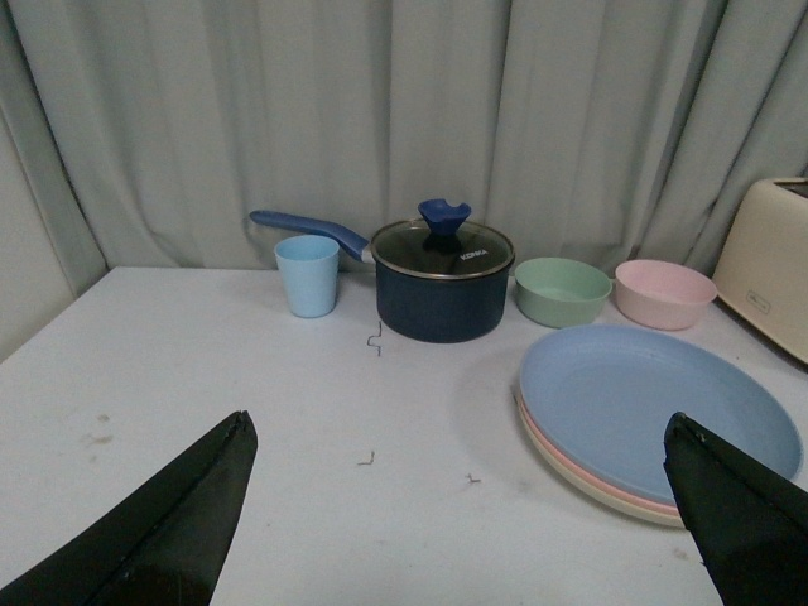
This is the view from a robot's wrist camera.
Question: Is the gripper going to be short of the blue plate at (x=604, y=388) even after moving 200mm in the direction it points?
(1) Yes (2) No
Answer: 1

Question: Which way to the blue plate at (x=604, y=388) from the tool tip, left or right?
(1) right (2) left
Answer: 1

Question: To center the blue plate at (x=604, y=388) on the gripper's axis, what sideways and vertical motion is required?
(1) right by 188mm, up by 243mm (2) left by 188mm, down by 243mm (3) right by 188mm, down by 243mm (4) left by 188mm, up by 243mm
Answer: 3

